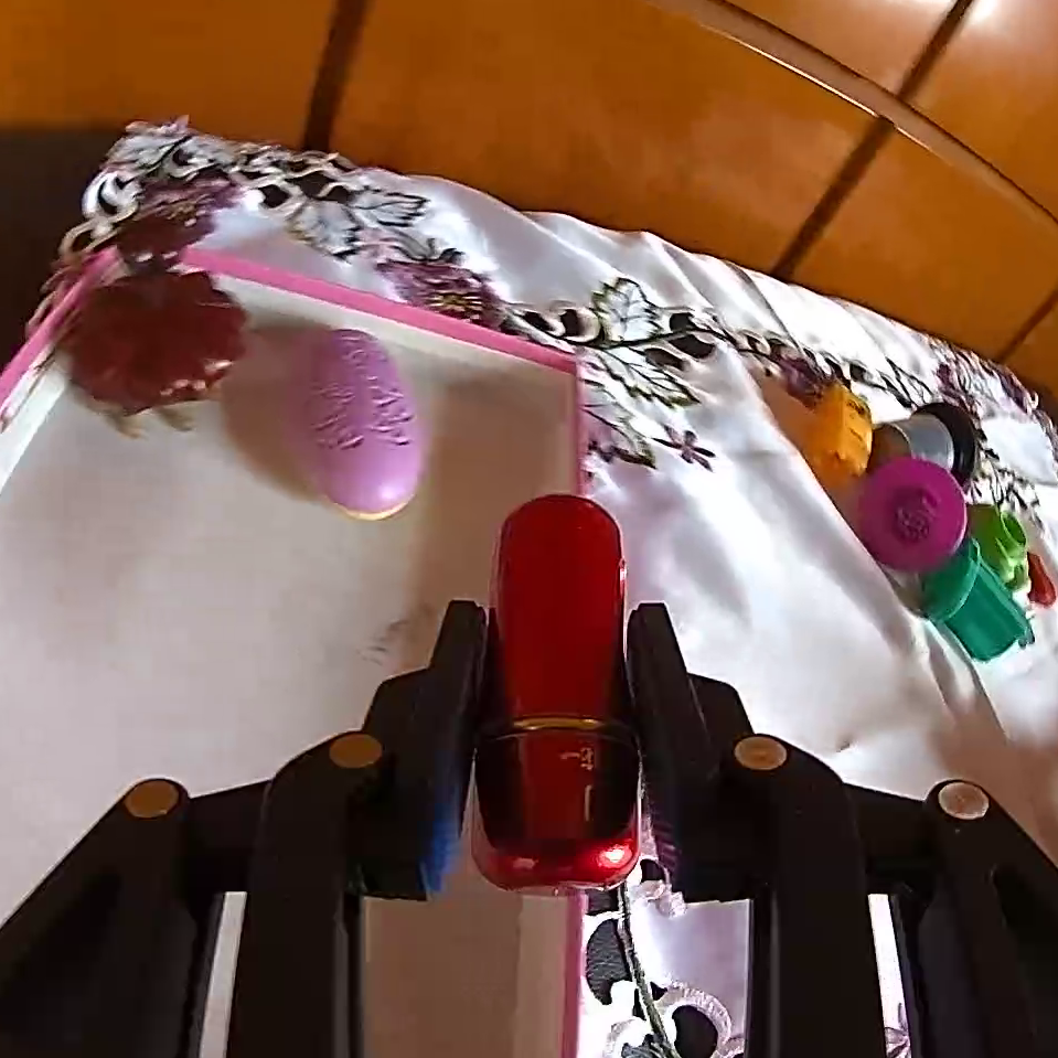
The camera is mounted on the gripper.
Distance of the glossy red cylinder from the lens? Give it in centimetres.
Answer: 9.9 cm
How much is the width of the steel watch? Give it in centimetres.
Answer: No steel watch visible
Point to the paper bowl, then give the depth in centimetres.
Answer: Not in the image
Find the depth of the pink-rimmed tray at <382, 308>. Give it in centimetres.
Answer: 24.1 cm
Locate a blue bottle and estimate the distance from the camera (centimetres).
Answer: Blue bottle not visible
